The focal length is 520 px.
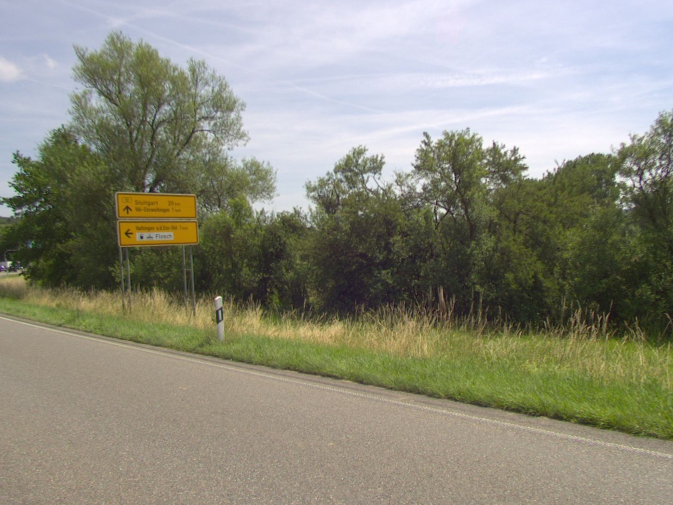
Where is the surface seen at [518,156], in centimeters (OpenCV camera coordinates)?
(670, -343, 1906)

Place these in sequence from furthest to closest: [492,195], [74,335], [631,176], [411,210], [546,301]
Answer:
[411,210] > [492,195] > [546,301] > [631,176] > [74,335]

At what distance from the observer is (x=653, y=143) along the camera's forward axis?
587 inches

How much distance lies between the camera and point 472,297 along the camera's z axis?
16598 millimetres

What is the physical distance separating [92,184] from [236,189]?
952 cm

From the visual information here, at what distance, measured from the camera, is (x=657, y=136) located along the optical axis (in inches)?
593

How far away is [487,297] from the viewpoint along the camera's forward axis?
16235 millimetres

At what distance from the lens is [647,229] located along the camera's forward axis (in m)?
14.7

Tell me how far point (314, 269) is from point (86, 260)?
67.9 ft

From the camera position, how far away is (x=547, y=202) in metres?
17.5

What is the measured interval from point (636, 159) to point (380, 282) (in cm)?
870

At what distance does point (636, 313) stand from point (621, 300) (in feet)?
1.89

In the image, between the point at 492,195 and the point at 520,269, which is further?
the point at 492,195

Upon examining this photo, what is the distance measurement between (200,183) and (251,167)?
6.50 meters

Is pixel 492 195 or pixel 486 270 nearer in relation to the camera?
pixel 486 270

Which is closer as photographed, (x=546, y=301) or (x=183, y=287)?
(x=546, y=301)

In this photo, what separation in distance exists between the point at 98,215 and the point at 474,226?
22118 mm

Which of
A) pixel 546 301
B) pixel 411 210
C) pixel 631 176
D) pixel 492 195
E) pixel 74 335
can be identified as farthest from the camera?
pixel 411 210

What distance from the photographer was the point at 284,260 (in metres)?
22.9

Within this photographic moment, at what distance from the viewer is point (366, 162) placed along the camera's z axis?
2188 centimetres

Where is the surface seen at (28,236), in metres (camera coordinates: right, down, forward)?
(-24.44, -1.20, 41.53)

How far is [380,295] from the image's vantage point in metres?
18.2

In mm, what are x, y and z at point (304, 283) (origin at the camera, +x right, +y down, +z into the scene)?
(-1283, 1233, 20790)
